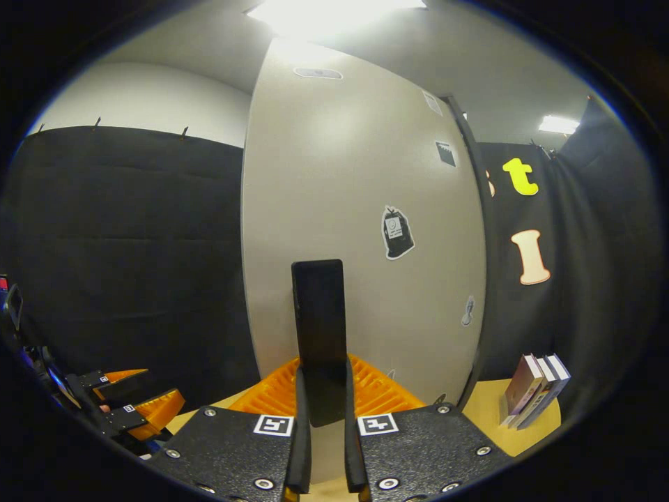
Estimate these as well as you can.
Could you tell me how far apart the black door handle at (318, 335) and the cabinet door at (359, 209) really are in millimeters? approximately 93 mm
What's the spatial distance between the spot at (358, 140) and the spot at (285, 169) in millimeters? approximately 64 mm
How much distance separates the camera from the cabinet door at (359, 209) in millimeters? approximately 147 mm
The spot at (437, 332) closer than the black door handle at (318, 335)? nope
